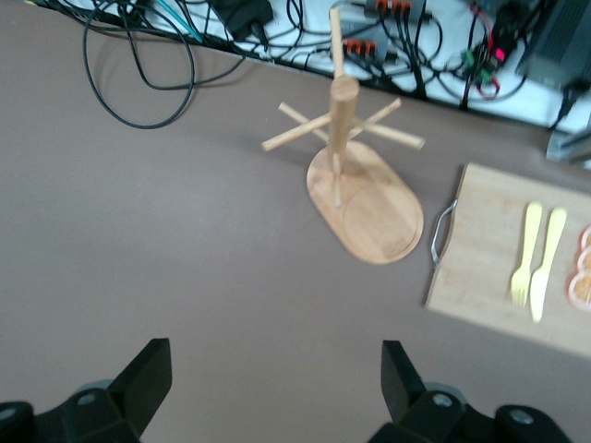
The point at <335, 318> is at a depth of 0.581m.
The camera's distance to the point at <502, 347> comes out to 0.559m.
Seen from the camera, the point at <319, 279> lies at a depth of 0.588m.
